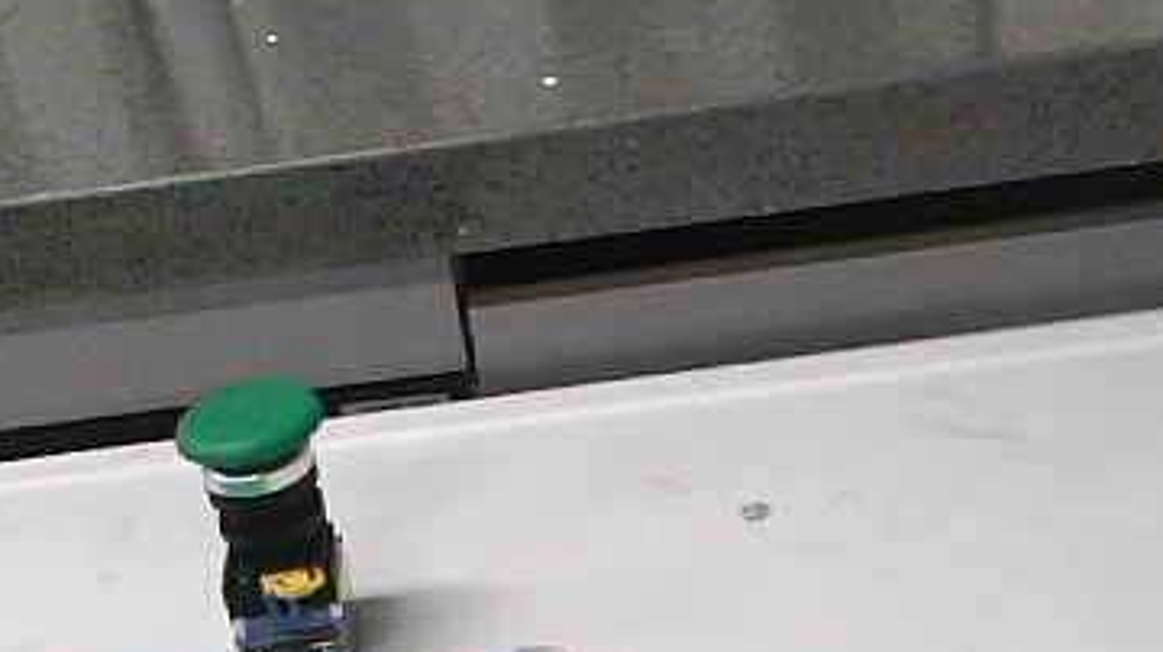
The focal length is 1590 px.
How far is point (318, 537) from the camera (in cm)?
42.2
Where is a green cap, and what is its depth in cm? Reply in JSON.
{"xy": [243, 427], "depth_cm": 40.3}
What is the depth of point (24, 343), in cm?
56.0
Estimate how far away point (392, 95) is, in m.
0.573
